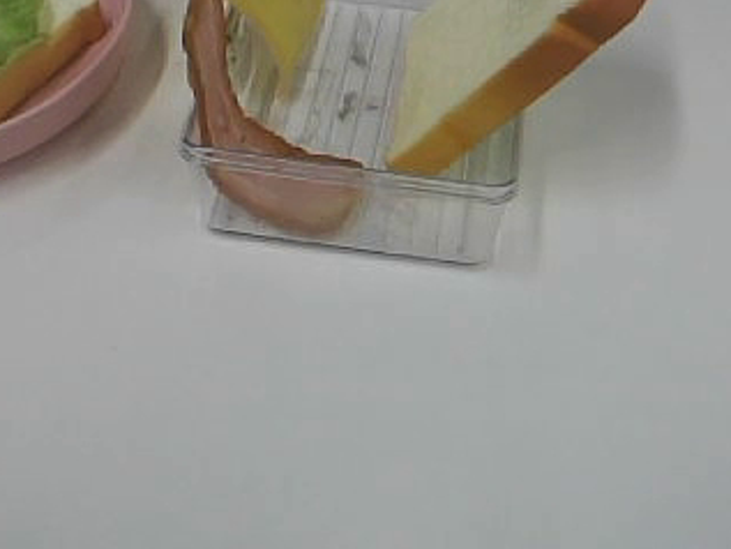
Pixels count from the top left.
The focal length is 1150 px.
How far is the surface at 381,100 away from the surface at 591,169? Answer: 10.2 centimetres
Distance of the surface at 367,192 from the lens? Answer: 47.2 centimetres
Please determine how far apart the surface at 683,254 and the surface at 98,217 are. Answer: 24.5 centimetres
Please tell me whether the surface at 381,100 or the surface at 400,538 is farther from the camera. Answer: The surface at 381,100
Give the depth of the surface at 683,254 relative to the camera. Answer: 48.3 centimetres
How far is it from the surface at 711,420 over to the surface at 400,538? Answer: 12.8 centimetres
